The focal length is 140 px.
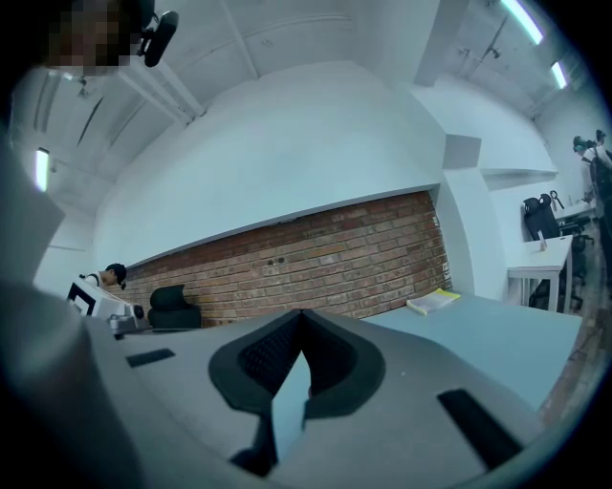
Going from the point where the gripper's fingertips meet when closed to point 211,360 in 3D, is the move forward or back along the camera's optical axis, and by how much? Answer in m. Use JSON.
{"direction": "back", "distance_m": 0.069}

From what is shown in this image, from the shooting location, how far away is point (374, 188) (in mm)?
711

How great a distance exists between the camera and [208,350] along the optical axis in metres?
0.04

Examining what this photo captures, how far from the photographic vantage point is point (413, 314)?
59.8 centimetres

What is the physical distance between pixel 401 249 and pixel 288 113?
121.9 centimetres

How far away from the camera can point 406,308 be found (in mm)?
691

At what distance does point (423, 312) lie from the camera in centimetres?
55.7

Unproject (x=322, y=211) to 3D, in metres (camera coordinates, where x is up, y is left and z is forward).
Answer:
(0.177, -0.111, 0.873)

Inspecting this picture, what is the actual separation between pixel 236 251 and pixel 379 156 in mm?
1083

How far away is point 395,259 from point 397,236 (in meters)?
0.14

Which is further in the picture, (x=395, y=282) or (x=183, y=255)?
(x=183, y=255)

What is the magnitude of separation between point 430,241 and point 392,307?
48.7cm

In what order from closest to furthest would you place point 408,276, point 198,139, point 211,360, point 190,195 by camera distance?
point 211,360
point 408,276
point 190,195
point 198,139

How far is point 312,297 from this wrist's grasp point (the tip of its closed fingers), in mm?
766

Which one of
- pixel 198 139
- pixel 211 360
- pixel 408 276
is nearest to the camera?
pixel 211 360

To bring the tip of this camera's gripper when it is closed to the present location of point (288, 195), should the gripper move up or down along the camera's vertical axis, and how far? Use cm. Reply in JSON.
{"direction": "up", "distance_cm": 29.9}

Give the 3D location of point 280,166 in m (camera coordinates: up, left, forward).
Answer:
(0.437, 0.142, 0.796)

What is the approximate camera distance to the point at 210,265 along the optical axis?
3.068 ft

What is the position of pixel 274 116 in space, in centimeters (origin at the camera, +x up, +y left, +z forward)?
(91.3, 21.9, 86.4)

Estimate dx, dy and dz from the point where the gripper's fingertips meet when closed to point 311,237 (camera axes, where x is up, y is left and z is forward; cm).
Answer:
(7.1, -4.7, 75.7)

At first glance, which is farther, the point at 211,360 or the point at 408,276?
the point at 408,276

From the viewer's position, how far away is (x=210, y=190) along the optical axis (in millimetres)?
847

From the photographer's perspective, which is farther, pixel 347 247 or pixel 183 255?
pixel 183 255

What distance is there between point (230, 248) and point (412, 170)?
4.138ft

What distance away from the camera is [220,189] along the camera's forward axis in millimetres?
835

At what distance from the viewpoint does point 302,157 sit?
0.79 meters

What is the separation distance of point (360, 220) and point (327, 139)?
53.8cm
